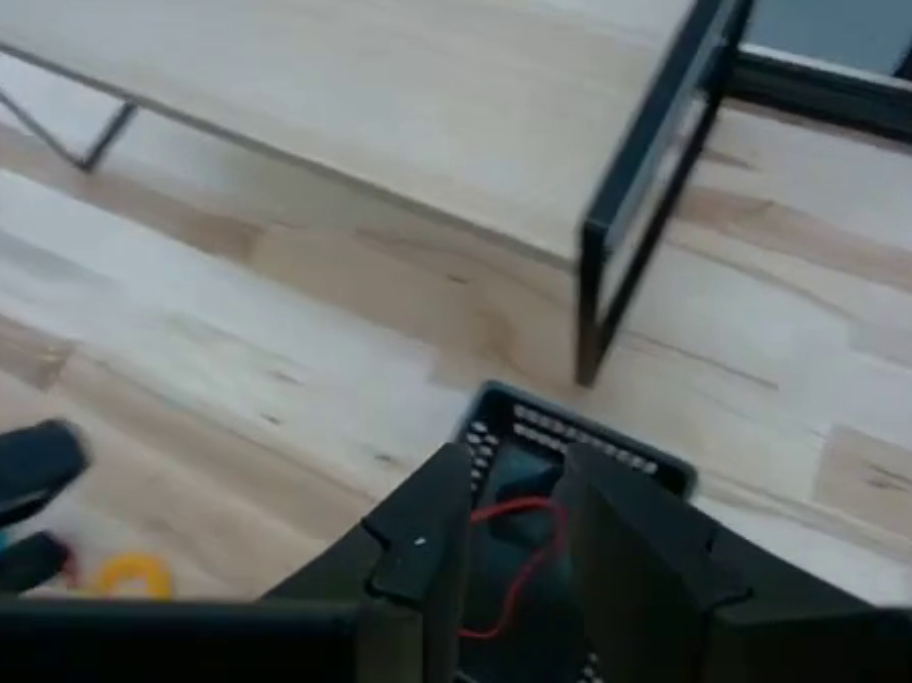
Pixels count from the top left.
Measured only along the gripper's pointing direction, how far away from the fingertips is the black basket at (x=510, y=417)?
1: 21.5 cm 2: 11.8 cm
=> 1
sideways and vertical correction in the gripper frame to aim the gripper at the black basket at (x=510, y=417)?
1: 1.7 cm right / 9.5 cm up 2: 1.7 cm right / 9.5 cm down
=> 2
